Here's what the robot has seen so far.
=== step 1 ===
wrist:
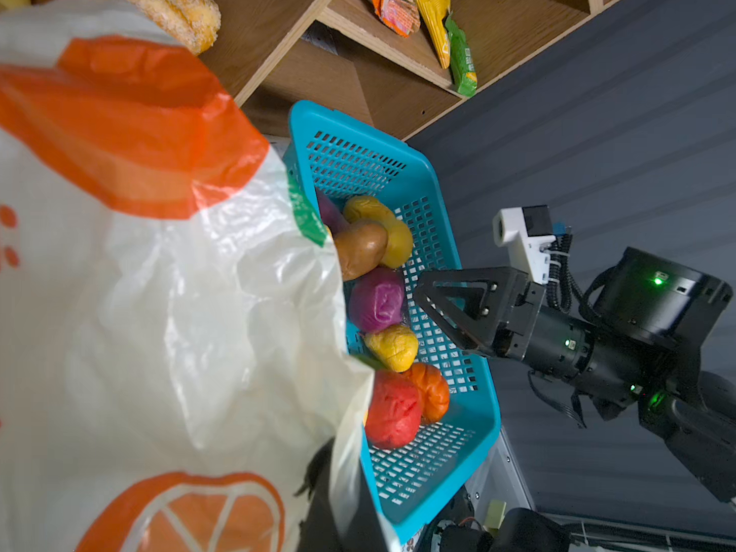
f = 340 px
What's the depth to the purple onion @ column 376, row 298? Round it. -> The camera is 39 cm from the purple onion @ column 376, row 298.
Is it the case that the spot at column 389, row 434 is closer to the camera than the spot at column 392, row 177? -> yes
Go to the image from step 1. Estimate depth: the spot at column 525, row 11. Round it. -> About 43 cm.
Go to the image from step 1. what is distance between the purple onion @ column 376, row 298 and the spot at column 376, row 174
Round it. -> Around 16 cm, point to point.
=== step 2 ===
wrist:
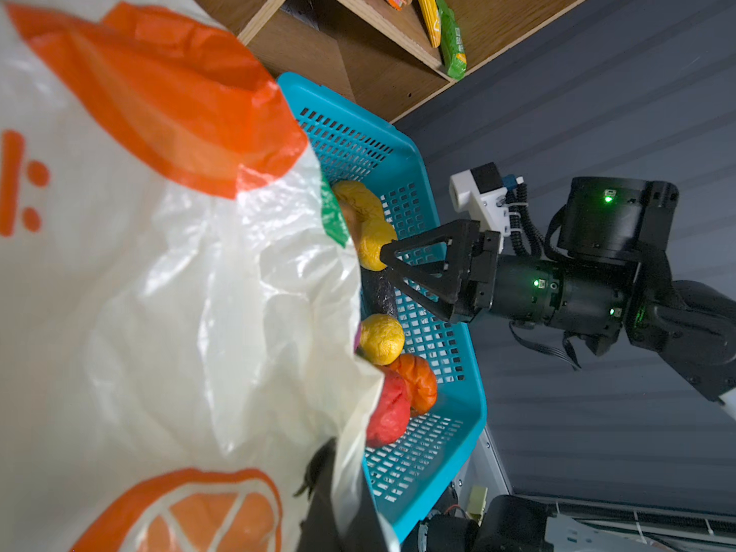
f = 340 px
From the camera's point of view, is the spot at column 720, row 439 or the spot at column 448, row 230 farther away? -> The spot at column 720, row 439 is deeper.
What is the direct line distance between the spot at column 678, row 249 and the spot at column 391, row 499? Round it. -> They're about 49 cm apart.
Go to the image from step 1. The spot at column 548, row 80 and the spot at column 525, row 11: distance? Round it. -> approx 11 cm
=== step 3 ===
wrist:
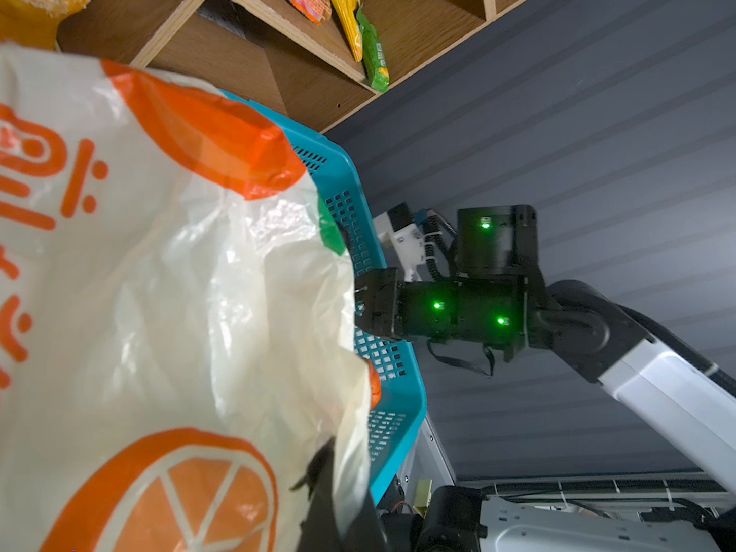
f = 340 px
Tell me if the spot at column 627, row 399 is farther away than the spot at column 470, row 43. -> no
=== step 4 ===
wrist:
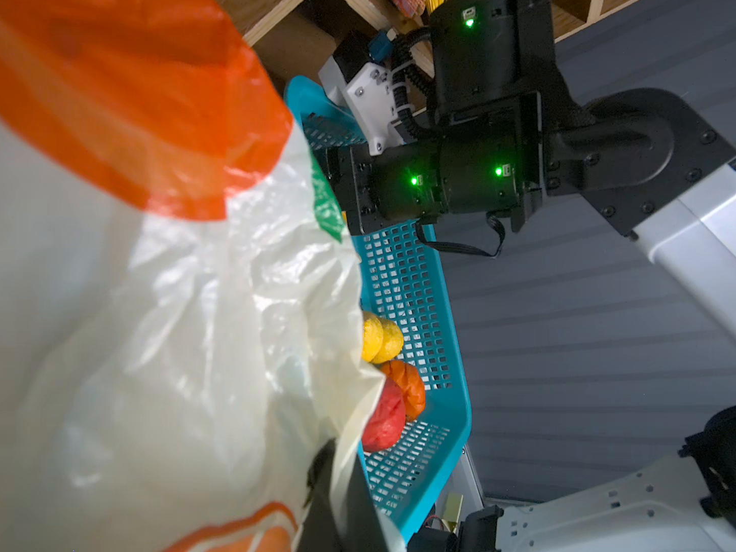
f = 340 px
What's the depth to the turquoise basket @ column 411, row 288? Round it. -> It's about 47 cm away.
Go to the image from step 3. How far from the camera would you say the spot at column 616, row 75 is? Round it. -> About 47 cm.
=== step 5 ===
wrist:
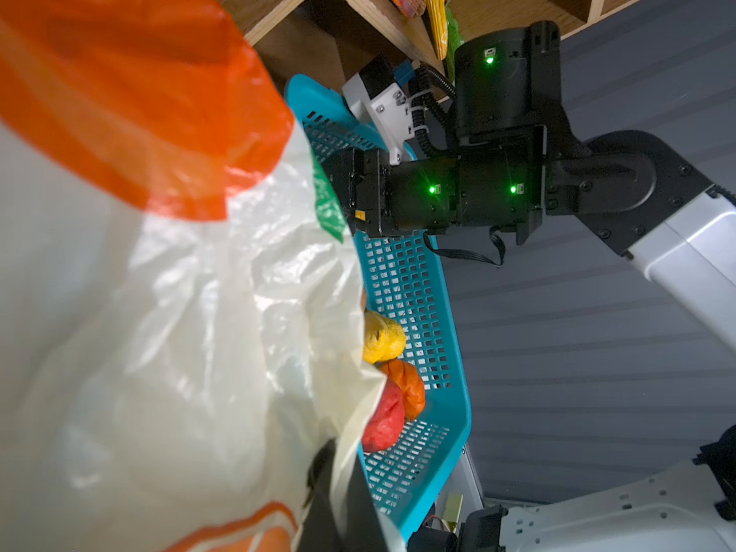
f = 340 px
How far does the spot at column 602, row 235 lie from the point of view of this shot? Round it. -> Maybe 24 cm.
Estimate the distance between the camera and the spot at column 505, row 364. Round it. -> Approximately 64 cm.
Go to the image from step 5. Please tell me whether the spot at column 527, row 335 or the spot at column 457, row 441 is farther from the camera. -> The spot at column 527, row 335, I'd say.
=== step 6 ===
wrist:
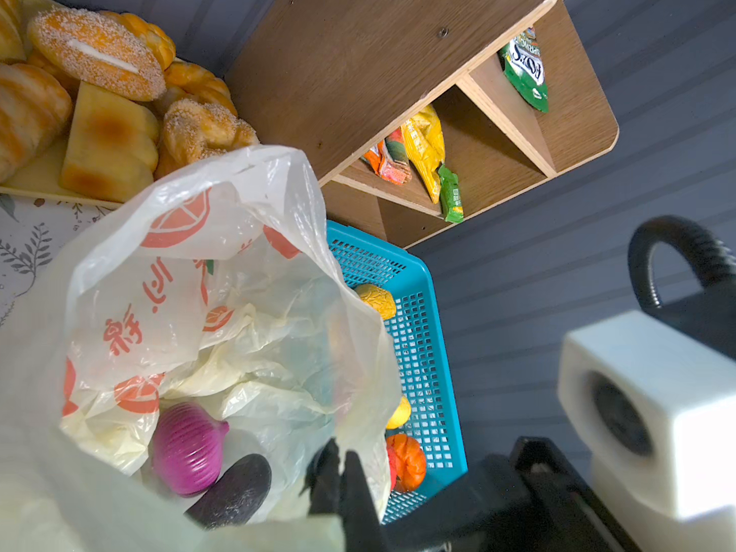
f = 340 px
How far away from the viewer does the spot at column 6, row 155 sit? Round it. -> Depth: 26 cm.
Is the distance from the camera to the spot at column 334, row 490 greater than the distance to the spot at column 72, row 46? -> no
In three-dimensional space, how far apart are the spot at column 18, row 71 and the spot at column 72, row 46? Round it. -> Estimated: 5 cm.
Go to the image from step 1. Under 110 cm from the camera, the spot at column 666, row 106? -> yes
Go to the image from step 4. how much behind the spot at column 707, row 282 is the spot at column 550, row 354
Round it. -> That's about 39 cm.
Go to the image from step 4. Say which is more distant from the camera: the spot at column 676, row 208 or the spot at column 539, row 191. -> The spot at column 539, row 191 is the more distant one.
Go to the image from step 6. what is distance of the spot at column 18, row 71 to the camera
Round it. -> The depth is 27 cm.
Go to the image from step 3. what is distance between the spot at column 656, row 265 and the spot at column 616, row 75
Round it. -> Looks like 25 cm.
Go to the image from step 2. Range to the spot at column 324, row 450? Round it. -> Depth: 8 cm.
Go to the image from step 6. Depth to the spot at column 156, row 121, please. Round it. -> Looks like 35 cm.
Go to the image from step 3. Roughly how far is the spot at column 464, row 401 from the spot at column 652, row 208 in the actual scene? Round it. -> Just about 43 cm.
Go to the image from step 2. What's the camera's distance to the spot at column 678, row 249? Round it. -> Maybe 49 cm.
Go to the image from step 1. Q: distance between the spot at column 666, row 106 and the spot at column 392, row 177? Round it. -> The distance is about 35 cm.
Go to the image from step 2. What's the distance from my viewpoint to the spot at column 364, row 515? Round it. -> It's roughly 7 cm from the lens.
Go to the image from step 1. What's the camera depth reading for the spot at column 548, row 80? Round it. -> 51 cm.
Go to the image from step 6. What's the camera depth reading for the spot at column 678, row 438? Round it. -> Looks like 7 cm.
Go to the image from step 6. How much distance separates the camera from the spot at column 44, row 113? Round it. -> Maybe 28 cm.
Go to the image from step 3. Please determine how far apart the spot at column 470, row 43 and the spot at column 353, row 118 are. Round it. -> Around 20 cm, point to point.
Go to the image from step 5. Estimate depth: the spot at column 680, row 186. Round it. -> It's 22 cm away.
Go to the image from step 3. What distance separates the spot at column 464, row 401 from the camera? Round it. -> Its depth is about 71 cm.
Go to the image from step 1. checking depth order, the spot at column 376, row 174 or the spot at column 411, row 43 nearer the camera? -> The spot at column 411, row 43, by the look of it.
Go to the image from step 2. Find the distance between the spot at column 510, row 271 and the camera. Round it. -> The spot at column 510, row 271 sits about 31 cm away.
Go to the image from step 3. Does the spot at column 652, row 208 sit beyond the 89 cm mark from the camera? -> no
